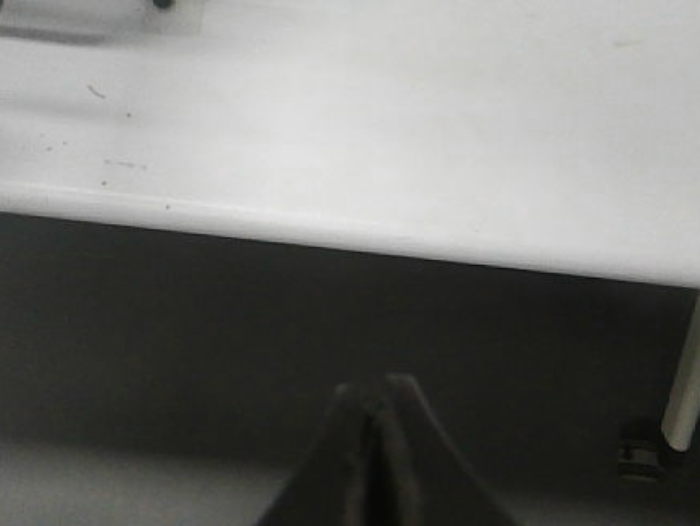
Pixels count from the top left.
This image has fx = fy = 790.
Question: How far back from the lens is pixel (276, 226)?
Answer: 375 millimeters.

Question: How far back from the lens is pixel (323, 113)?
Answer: 392 millimeters.

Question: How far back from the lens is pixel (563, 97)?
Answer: 398 millimeters.

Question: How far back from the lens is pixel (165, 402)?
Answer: 1069 millimeters.

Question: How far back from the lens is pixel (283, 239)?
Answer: 380 millimeters.

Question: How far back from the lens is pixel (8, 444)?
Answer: 1053 millimeters.

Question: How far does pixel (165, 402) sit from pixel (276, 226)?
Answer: 753 millimeters.

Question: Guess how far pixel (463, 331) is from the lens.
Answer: 1098 millimeters.

